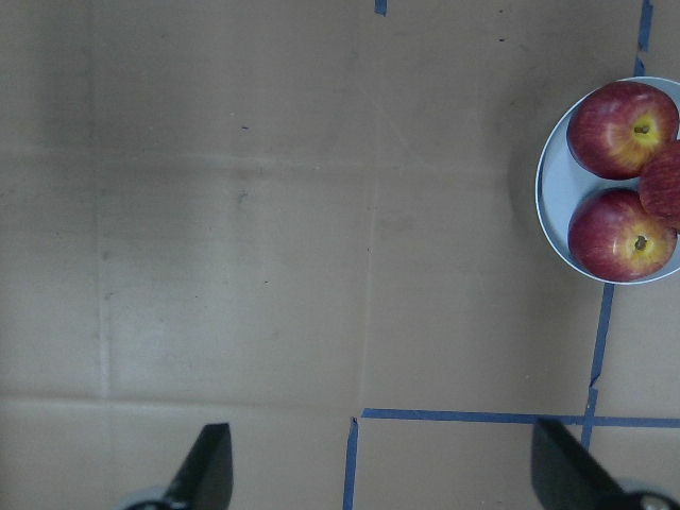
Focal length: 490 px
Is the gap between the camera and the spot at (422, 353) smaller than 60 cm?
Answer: yes
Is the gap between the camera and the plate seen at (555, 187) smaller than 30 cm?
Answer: no
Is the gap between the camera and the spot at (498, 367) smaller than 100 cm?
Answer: yes
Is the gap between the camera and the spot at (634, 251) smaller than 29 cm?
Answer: no
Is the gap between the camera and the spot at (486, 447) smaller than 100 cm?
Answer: yes
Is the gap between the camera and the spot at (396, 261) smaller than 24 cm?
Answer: no
